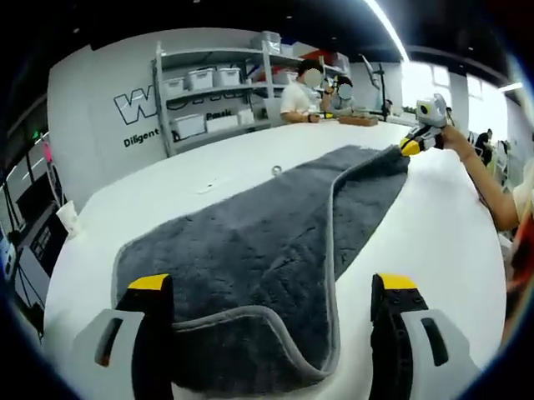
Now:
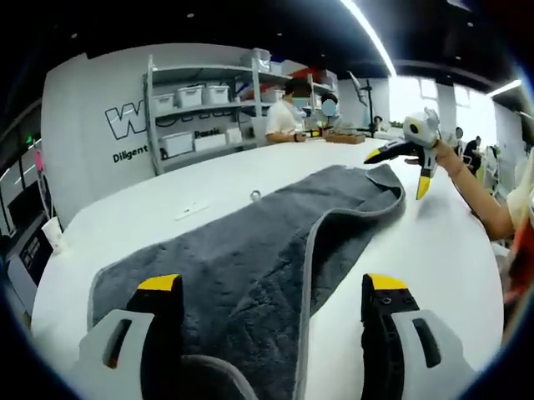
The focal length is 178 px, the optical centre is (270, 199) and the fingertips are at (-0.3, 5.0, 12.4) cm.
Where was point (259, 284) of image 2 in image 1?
[289, 246]
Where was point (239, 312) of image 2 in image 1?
[274, 270]
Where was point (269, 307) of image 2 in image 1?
[301, 263]
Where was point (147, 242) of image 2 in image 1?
[172, 215]
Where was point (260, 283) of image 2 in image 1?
[290, 245]
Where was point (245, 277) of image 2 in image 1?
[276, 242]
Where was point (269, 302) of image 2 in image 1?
[300, 260]
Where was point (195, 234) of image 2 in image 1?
[222, 205]
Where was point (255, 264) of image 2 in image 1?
[284, 231]
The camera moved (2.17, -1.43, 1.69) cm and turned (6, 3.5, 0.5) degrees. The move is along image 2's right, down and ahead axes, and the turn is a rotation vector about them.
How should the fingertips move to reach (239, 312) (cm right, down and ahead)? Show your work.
Match in image 1: (274, 270)
Lens distortion: too large to triangulate
Estimated depth ≈ 13.4 cm
Right of the camera ≈ -2.7 cm
Down from the camera ≈ 10.1 cm
Offset = (right, down, depth) − fingertips = (-2.7, 10.1, 13.4) − (-0.3, 5.0, 12.4) = (-2.4, 5.1, 1.0) cm
If I closed now, would that point be between the fingertips? no
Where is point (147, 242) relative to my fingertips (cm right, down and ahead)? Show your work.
Match in image 1: (172, 215)
Lens distortion: too large to triangulate
Estimated depth ≈ 25.0 cm
Right of the camera ≈ -21.6 cm
Down from the camera ≈ 7.4 cm
Offset = (right, down, depth) − fingertips = (-21.6, 7.4, 25.0) − (-0.3, 5.0, 12.4) = (-21.3, 2.4, 12.6) cm
If I closed now, would that point be between the fingertips? no
